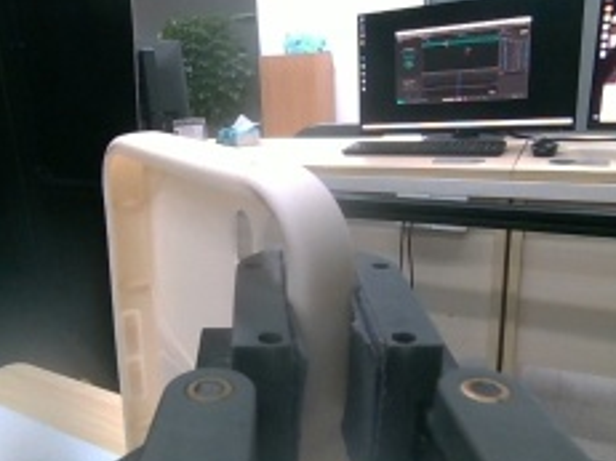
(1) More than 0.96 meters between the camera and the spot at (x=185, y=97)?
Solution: Yes
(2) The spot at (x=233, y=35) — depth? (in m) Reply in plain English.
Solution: 4.72 meters or so.
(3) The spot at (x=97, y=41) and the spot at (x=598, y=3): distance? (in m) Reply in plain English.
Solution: Somewhere around 1.19 meters.
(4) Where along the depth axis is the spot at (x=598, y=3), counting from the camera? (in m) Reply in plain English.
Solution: 1.47 meters from the camera.
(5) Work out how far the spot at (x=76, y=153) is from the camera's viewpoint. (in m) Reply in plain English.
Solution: Roughly 1.46 meters.
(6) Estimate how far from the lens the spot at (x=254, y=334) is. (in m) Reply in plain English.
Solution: It's 0.08 meters away.
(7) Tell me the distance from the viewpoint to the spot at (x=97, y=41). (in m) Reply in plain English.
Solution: Somewhere near 1.34 meters.
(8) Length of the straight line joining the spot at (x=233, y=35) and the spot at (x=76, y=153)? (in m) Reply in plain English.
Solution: Looks like 3.54 meters.
